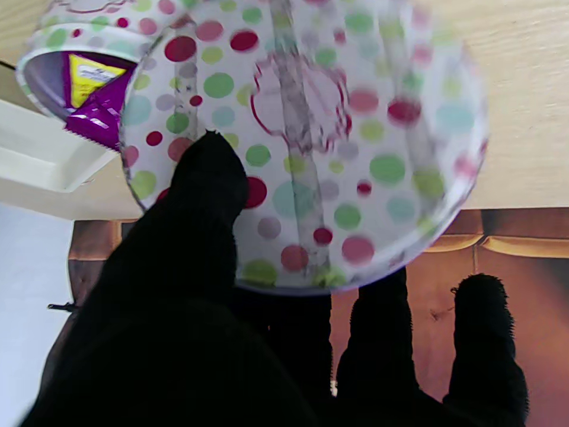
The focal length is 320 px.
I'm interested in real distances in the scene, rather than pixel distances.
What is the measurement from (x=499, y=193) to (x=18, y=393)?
139.3cm

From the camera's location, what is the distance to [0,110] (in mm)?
351

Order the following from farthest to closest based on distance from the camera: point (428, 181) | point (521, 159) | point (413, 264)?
point (413, 264) → point (521, 159) → point (428, 181)

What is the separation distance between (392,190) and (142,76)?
0.388 feet

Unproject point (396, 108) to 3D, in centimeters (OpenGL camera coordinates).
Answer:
(4.3, 4.0, -12.7)

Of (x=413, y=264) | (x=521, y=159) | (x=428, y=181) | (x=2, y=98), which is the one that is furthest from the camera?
(x=413, y=264)

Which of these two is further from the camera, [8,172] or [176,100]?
[8,172]

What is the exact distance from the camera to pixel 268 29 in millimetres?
138

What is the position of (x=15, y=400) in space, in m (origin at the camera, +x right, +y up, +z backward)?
(-0.855, -0.594, -0.976)

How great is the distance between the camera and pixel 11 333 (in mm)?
968

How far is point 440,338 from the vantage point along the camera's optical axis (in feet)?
1.911

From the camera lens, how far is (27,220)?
3.296 feet

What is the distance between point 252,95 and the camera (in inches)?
5.20

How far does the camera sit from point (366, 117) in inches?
5.01

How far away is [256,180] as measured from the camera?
4.92 inches

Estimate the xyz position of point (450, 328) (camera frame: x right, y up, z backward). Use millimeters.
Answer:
(290, -202, -578)

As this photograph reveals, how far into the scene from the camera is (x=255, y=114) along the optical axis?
13.0cm

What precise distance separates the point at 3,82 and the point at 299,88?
0.906ft

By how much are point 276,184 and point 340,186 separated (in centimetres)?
2.4

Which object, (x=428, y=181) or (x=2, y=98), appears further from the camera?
(x=2, y=98)

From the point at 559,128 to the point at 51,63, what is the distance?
37.5 cm

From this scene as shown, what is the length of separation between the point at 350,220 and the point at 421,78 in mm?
62

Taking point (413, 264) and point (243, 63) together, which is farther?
point (413, 264)
